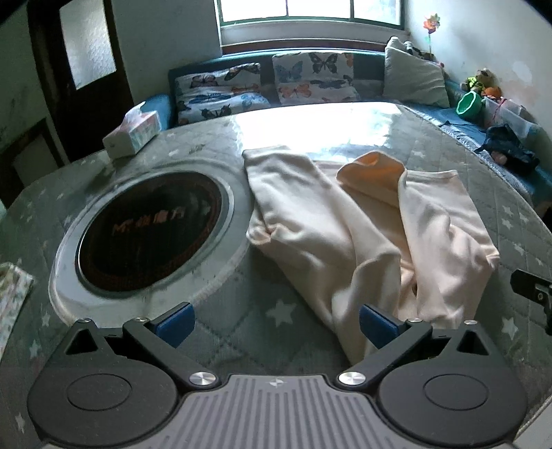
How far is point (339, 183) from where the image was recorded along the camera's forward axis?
0.310 meters

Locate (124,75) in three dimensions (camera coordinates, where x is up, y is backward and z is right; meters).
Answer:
(1.305, -1.420, -1.197)

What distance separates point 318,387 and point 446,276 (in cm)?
17.2

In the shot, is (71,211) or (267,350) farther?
(71,211)

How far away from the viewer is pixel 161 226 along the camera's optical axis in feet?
0.980

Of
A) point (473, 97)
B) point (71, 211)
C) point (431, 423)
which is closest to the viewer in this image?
point (431, 423)

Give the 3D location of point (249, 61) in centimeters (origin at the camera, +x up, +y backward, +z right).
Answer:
(128.1, -148.3, -19.8)

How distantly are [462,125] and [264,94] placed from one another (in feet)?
4.619

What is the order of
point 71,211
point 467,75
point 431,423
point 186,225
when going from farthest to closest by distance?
point 467,75, point 71,211, point 186,225, point 431,423

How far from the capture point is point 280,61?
1.477 metres

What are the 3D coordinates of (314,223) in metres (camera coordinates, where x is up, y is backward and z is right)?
(0.017, -0.233, 0.034)

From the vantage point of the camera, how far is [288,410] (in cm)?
4.9

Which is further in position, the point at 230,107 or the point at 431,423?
the point at 230,107

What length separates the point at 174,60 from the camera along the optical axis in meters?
1.447

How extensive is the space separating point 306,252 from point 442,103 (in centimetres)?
220.0

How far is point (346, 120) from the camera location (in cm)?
48.6

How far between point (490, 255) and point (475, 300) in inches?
2.57

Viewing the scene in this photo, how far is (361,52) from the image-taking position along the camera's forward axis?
1511mm

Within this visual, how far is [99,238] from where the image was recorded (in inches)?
11.59

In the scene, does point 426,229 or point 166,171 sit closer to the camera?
point 426,229

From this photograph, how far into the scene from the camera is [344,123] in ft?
1.552

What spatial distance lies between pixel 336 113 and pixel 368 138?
0.144 meters

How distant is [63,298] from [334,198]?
0.340 m
